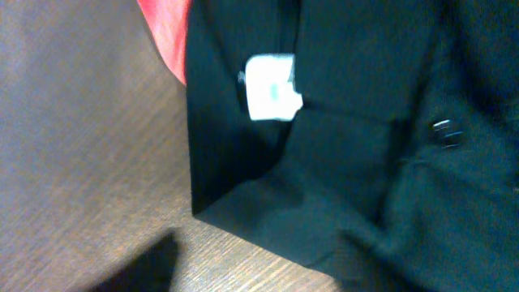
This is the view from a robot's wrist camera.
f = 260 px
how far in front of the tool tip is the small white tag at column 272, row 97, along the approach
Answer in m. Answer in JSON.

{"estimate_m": 0.061}

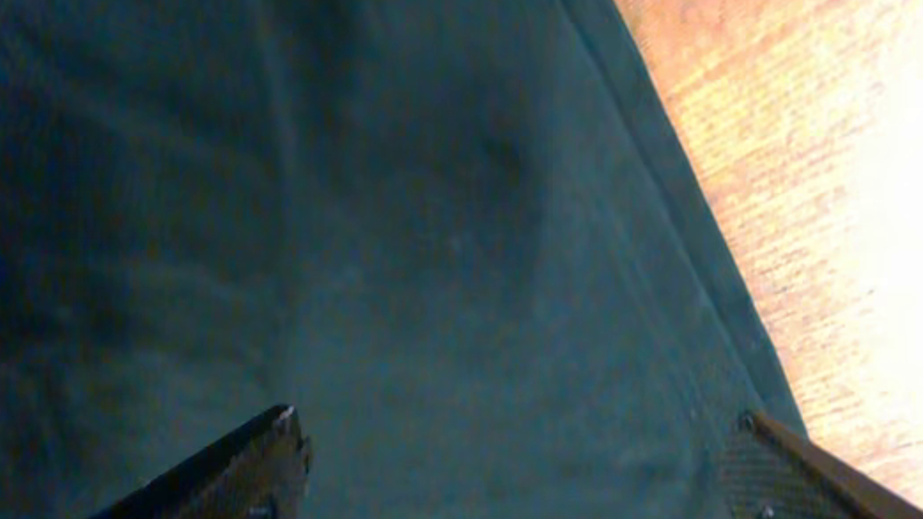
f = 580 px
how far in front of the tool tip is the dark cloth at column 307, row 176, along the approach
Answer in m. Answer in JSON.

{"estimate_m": 0.125}

